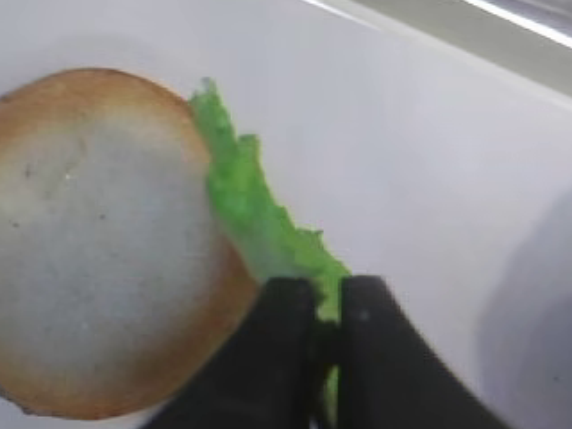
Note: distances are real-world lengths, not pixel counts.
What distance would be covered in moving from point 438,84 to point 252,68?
0.06m

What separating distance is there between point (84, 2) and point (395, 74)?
94mm

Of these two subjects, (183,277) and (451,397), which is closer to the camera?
(451,397)

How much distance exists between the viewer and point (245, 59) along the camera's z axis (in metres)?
0.26

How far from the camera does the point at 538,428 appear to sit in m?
0.27

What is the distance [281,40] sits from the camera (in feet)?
0.85

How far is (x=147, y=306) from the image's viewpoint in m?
0.24

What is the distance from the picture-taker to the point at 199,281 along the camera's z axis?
0.24 meters

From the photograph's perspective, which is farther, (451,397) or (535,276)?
(535,276)

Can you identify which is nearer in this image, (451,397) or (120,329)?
(451,397)

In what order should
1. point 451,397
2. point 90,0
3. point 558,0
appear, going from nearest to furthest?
point 451,397 < point 558,0 < point 90,0

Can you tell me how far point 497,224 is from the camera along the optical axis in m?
0.26

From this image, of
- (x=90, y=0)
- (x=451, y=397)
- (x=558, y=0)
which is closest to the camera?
(x=451, y=397)

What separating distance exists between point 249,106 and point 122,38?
42 mm

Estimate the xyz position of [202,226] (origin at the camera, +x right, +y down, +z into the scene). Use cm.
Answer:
(-2.3, 0.3, 24.3)

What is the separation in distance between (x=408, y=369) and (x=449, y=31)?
182mm

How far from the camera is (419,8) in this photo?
251mm

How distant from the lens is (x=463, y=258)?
262mm

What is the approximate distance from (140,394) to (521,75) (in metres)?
0.14

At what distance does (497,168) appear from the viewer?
10.25 inches

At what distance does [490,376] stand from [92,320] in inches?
4.65

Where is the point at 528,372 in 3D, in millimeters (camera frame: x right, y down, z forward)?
(73, 48, 264)

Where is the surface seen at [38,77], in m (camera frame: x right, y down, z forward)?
(-0.072, -0.040, 0.259)
